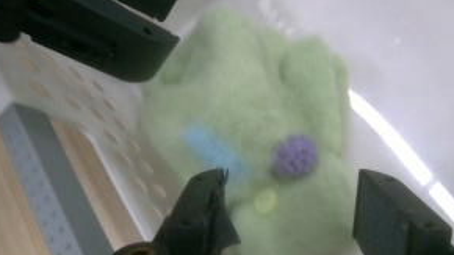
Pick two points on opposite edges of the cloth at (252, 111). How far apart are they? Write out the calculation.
Real size: about 10.6 cm
Opposite edges: (193, 28), (349, 245)
Apparent size = sqrt((349 - 193)^2 + (245 - 28)^2) = 267 px
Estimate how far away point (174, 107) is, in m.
0.135
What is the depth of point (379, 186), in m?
0.085
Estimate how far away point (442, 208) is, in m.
0.148
